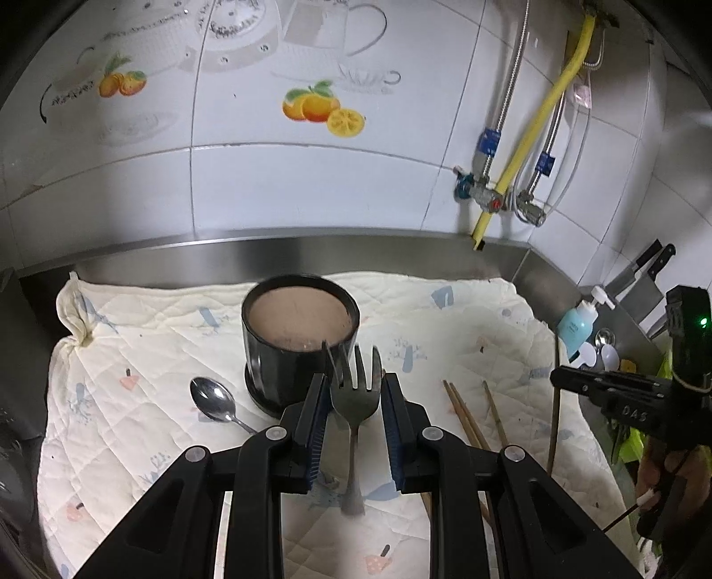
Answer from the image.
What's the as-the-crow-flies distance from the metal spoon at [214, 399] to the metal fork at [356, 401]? 0.201 metres.
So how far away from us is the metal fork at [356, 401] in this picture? 0.122 metres.
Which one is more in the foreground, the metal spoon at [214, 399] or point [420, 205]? The metal spoon at [214, 399].
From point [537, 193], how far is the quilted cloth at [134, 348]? 0.749 metres.
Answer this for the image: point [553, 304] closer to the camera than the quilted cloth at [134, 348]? No.
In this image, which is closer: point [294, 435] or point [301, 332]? Point [294, 435].
